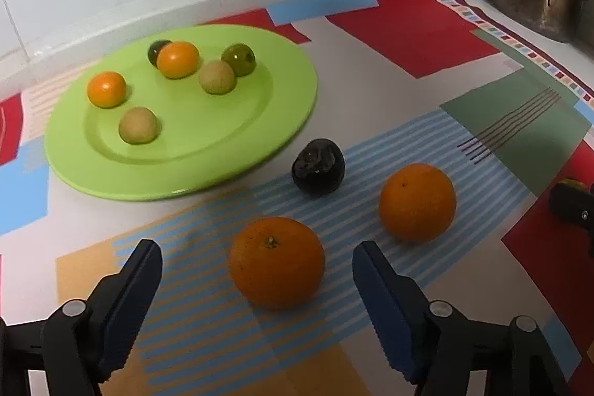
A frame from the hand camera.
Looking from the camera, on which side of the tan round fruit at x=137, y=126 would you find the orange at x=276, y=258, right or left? right
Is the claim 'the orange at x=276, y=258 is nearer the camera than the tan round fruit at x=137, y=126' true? yes
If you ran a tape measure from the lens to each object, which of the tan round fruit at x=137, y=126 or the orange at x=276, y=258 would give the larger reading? the tan round fruit
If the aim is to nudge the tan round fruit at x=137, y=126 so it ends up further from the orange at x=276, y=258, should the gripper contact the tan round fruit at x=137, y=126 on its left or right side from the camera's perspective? right
